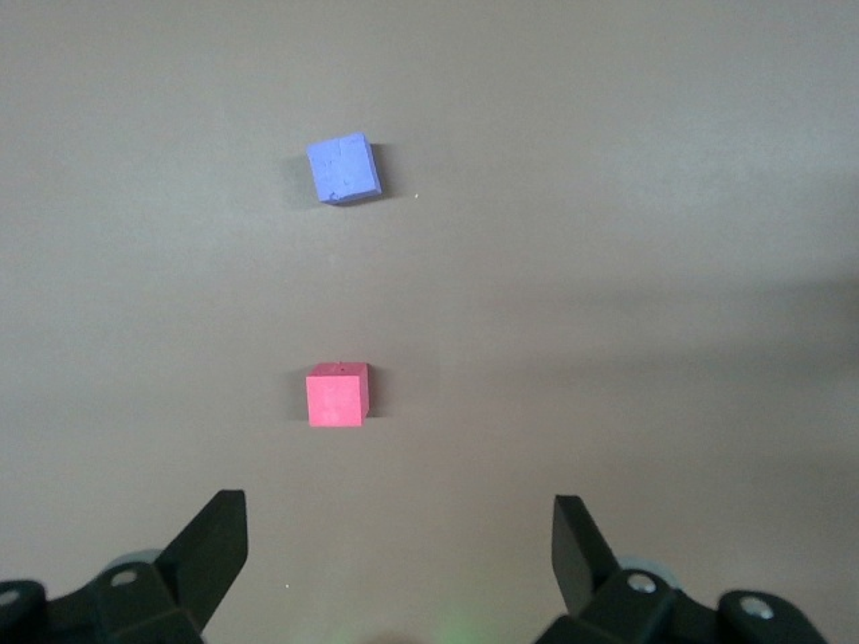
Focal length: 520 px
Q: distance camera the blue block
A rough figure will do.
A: Around 54 cm
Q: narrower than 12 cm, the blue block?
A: Yes
